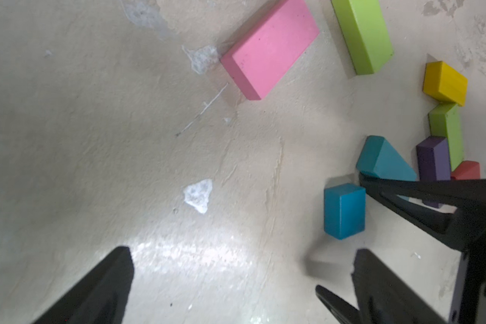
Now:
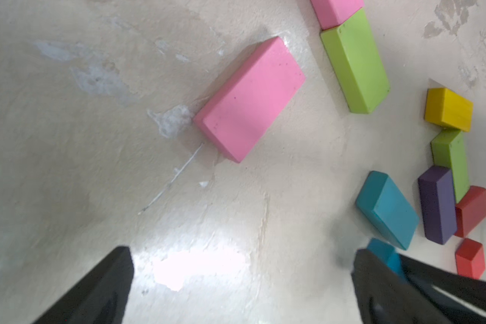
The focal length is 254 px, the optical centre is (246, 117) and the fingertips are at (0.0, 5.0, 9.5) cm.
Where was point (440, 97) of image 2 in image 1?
[438, 69]
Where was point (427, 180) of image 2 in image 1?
[425, 146]
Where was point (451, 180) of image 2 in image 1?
[447, 149]
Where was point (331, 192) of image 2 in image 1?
[338, 146]
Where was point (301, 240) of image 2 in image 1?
[311, 186]
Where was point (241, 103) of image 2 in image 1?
[264, 45]
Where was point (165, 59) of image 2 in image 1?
[198, 3]
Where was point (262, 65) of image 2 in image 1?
[282, 13]
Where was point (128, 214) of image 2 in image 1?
[164, 136]
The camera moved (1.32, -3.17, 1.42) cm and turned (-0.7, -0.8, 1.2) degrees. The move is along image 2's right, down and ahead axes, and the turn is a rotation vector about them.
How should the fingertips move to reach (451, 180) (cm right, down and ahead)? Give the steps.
In image 1: (447, 149)
Lens distortion: small
With the camera's turn undone = (447, 149) rotated by (0.7, 0.8, -1.2) degrees = (453, 142)
Parallax in y = 142 - 180 = -38 px
Pixels from centre = 142 - 117 = 25 px
Depth = (focal length × move down - pixels from centre × move ahead) / parallax = (254 × (-3.17) - 25 × 1.42) / (-38) = (-805.18 - 35.5) / (-38) = -840.68 / (-38) = 22.1 cm
Right of the camera ≈ 18.0 cm
Down from the camera ≈ 5.1 cm
From the fingertips = (right, down, depth) - fingertips = (18.0, 5.1, 22.1) - (0.0, 5.0, 9.5) = (18.0, 0.1, 12.6) cm
If I closed now, would that point be between the fingertips? no
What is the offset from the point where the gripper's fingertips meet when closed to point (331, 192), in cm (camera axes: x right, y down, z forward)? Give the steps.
In image 1: (338, 146)
Lens distortion: small
With the camera's turn undone = (338, 146) rotated by (0.7, 0.8, -1.2) degrees = (342, 141)
Parallax in y = 141 - 192 = -51 px
Pixels from centre = 141 - 117 = 24 px
Depth = (focal length × move down - pixels from centre × move ahead) / parallax = (254 × (-3.17) - 24 × 1.42) / (-51) = (-805.18 - 34.08) / (-51) = -839.26 / (-51) = 16.5 cm
Right of the camera ≈ 5.6 cm
Down from the camera ≈ 4.5 cm
From the fingertips = (right, down, depth) - fingertips = (5.6, 4.5, 16.5) - (0.0, 5.0, 9.5) = (5.6, -0.5, 7.0) cm
If I closed now, would that point be between the fingertips? no
